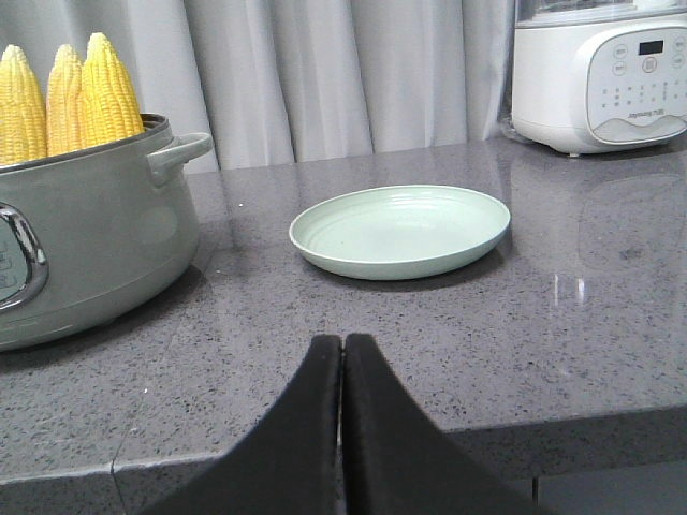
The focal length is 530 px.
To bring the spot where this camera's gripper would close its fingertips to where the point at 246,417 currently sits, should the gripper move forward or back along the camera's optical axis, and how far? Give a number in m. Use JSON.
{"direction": "forward", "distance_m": 0.180}

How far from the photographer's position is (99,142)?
45.1 centimetres

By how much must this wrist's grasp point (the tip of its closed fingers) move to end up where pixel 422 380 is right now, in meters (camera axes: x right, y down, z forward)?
(0.047, 0.051, 0.193)

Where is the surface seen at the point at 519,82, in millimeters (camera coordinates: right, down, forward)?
(252, -228, 761)

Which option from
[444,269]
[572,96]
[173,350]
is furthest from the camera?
[572,96]

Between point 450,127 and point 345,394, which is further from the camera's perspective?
point 450,127

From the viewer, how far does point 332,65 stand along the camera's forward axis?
2.710ft

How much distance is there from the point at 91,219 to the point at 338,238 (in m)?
0.224

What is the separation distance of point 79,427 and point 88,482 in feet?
0.137

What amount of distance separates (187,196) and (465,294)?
0.803 feet

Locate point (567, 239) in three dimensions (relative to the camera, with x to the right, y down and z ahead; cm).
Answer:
(19.9, -0.2, 47.4)

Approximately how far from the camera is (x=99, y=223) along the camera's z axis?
36.9 centimetres

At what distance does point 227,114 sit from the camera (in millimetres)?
856

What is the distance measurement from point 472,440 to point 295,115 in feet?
2.214

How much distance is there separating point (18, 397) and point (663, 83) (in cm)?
72.5

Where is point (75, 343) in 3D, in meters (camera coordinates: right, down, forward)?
(-0.197, 0.076, 0.398)

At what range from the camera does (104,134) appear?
453 millimetres

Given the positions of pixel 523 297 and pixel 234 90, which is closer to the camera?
pixel 523 297

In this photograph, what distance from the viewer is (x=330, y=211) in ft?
1.810

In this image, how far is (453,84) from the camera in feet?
2.756

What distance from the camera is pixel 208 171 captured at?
881 mm

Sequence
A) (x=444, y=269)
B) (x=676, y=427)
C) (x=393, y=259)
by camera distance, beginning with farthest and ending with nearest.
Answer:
(x=393, y=259)
(x=444, y=269)
(x=676, y=427)

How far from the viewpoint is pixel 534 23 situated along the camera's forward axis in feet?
2.326

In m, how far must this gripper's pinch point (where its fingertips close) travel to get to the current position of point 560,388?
0.218

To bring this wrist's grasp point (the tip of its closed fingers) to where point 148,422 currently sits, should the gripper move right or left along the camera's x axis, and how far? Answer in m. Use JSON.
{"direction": "left", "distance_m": 0.110}

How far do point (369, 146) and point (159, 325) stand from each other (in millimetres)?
548

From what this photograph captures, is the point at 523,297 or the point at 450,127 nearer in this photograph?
the point at 523,297
